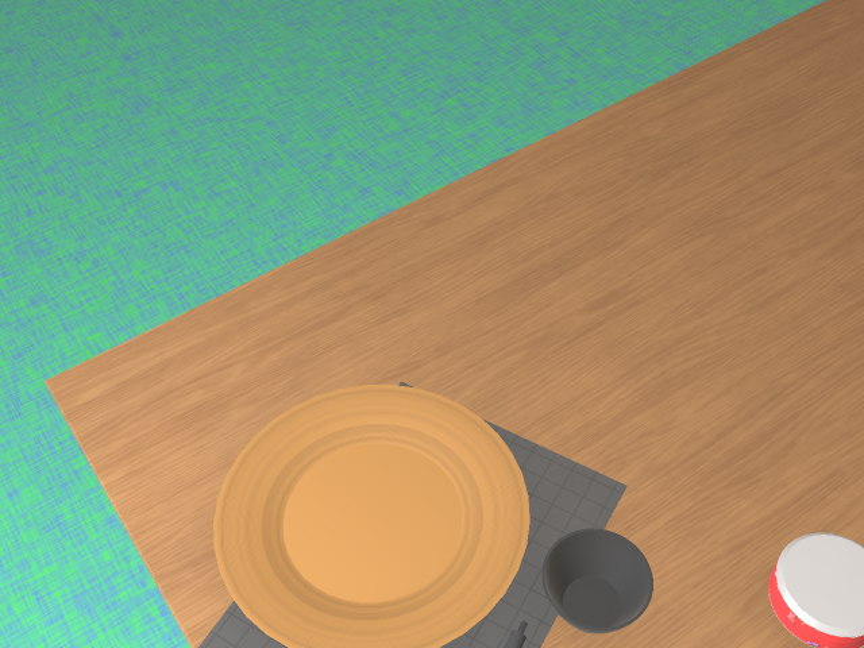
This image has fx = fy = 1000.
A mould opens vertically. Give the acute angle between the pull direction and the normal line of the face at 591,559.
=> approximately 67°
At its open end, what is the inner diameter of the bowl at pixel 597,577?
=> approximately 78 millimetres
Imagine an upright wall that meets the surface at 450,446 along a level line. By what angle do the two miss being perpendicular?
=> approximately 15°
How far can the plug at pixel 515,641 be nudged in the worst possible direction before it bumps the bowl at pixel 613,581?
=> approximately 26 millimetres
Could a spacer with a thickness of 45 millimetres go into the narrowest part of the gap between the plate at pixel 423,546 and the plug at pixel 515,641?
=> no
